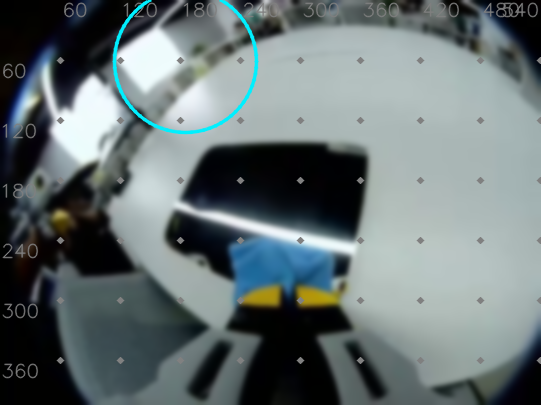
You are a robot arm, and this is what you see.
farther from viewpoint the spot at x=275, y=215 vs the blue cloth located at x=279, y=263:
the spot at x=275, y=215
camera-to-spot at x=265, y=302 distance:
9.0 cm
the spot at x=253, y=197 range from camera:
17.7 cm
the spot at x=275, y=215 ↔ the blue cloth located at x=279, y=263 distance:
5.2 cm
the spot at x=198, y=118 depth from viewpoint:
35.5 cm
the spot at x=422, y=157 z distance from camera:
13.5 cm
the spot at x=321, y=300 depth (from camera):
8.9 cm
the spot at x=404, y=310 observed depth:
9.2 cm
